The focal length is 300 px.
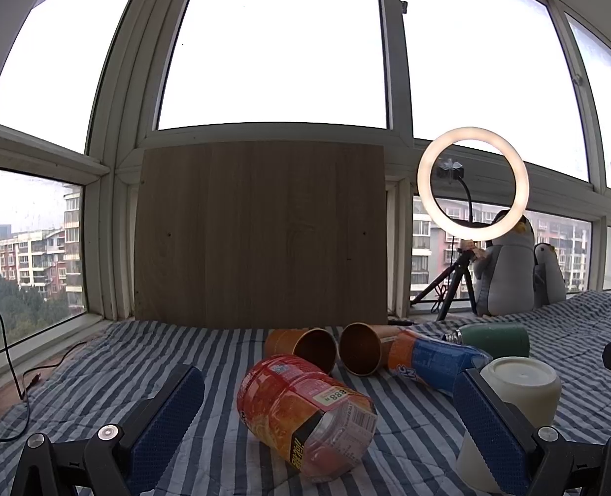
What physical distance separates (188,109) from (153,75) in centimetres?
15.9

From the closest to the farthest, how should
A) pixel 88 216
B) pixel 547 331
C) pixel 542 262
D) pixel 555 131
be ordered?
pixel 547 331 → pixel 88 216 → pixel 542 262 → pixel 555 131

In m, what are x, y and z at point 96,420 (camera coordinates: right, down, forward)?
(-0.234, 0.177, 0.231)

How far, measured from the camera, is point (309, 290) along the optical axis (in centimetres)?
61.8

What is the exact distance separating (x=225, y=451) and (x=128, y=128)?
752 mm

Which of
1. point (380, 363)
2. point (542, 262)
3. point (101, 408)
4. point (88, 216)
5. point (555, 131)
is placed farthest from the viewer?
point (555, 131)

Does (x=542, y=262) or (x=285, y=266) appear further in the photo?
(x=542, y=262)

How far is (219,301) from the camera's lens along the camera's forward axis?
1.988 feet

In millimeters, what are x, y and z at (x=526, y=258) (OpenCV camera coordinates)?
(578, 13, 644)

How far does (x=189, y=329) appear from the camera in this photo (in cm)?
54.1

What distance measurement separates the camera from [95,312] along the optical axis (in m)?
0.612

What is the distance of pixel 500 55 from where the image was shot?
0.746m

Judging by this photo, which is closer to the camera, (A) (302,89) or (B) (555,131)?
(A) (302,89)

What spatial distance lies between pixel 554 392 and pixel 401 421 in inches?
6.67

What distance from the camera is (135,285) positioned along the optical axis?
598 mm

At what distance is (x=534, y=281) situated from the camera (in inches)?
26.67

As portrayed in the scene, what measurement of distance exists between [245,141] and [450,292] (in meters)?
0.568

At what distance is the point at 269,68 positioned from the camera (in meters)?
0.692

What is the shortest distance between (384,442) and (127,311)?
0.686m

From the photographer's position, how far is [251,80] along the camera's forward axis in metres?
0.691

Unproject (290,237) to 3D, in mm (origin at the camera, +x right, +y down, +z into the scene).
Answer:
(-30, -21, 623)

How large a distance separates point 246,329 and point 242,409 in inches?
13.32

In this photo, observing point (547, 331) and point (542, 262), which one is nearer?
point (547, 331)
